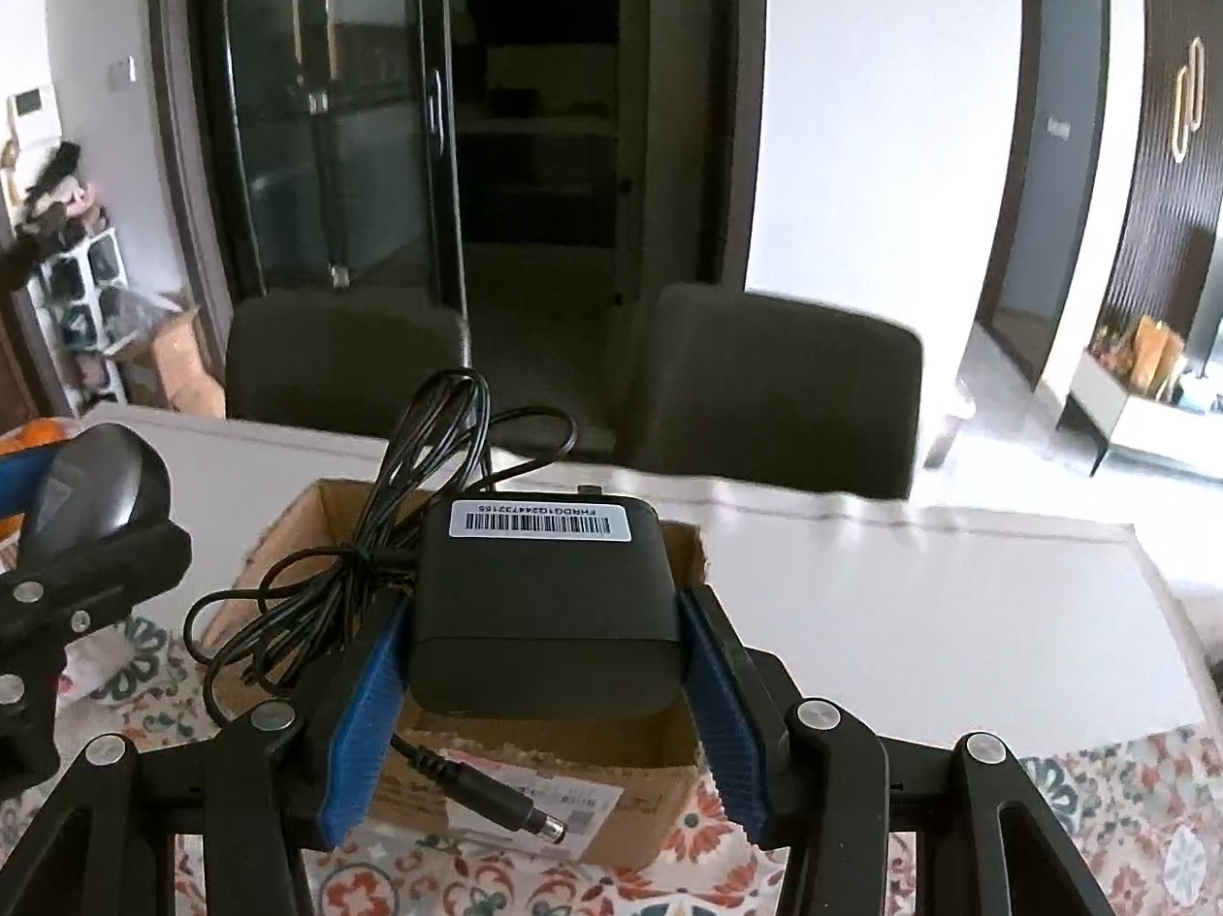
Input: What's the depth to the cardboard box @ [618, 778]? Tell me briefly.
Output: Measured from the camera, the cardboard box @ [618, 778] is 0.202 meters away.
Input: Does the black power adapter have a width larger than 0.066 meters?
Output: nope
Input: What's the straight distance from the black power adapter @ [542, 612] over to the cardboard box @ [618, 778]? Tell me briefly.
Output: The estimated distance from the cardboard box @ [618, 778] to the black power adapter @ [542, 612] is 0.141 meters.
